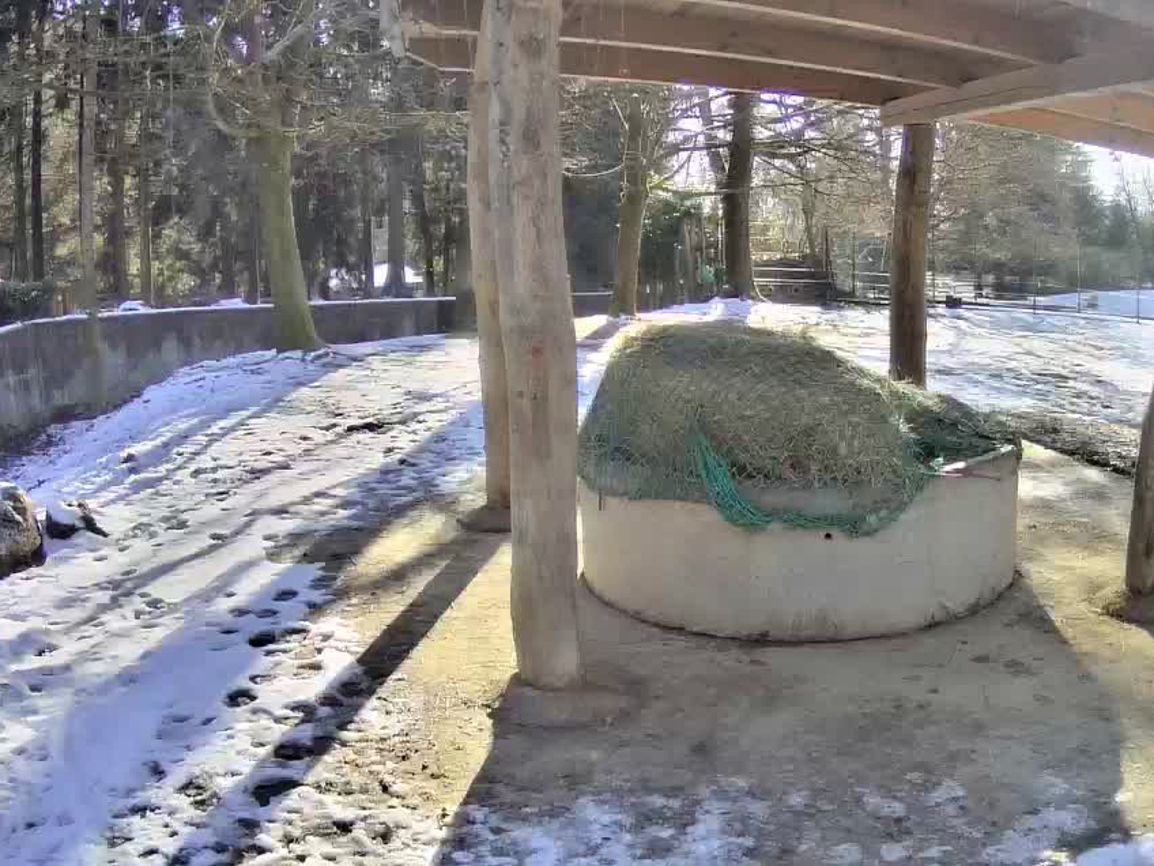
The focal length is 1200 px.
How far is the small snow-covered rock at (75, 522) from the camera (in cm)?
764.8
